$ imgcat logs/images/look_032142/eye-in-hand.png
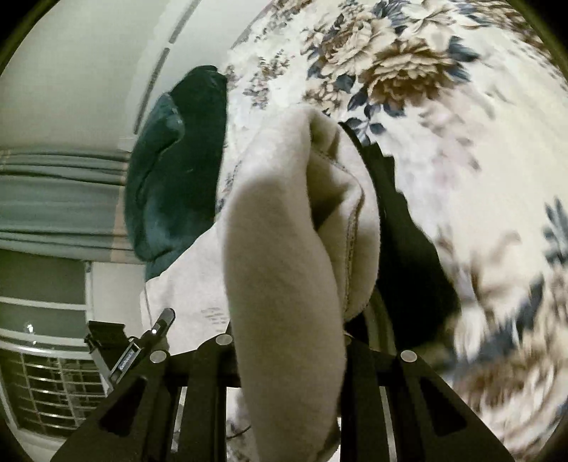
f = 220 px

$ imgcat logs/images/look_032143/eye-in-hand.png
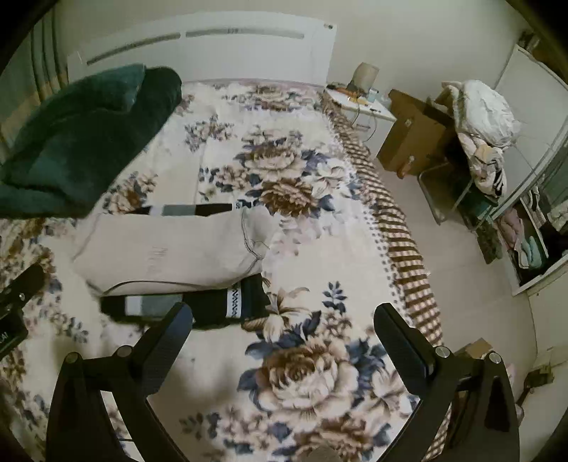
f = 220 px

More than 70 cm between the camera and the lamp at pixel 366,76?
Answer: yep
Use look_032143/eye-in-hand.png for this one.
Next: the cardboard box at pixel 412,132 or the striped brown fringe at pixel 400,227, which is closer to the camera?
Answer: the striped brown fringe
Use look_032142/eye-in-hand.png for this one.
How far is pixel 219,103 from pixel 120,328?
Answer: 65.2 cm
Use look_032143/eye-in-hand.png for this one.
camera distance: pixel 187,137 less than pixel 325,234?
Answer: nope
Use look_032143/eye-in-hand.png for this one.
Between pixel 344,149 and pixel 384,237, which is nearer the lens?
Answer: pixel 384,237
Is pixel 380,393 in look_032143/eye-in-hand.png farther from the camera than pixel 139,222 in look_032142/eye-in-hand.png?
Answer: nope
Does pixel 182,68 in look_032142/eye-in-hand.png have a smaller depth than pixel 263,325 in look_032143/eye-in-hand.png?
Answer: nope
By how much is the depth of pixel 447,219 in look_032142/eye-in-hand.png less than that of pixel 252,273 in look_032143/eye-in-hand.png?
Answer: 10.5 cm
